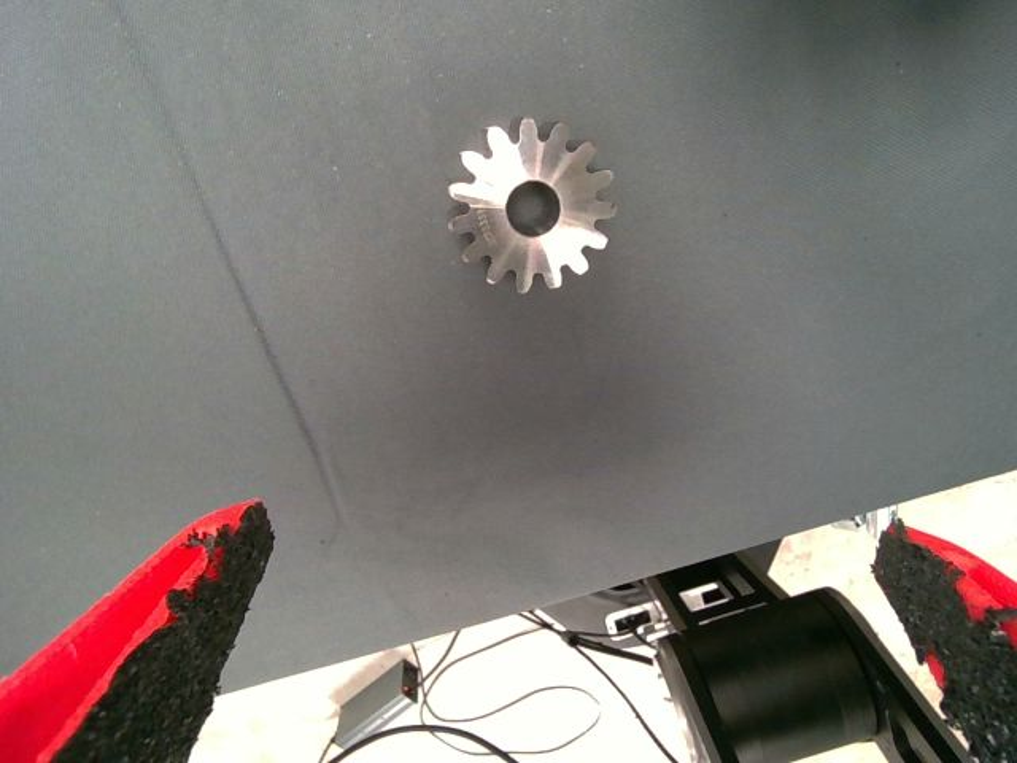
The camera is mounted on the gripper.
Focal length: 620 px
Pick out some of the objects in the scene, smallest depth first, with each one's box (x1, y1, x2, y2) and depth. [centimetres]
- silver metal gear: [450, 118, 617, 292], 19.2 cm
- black cylindrical machine: [683, 595, 877, 763], 52.7 cm

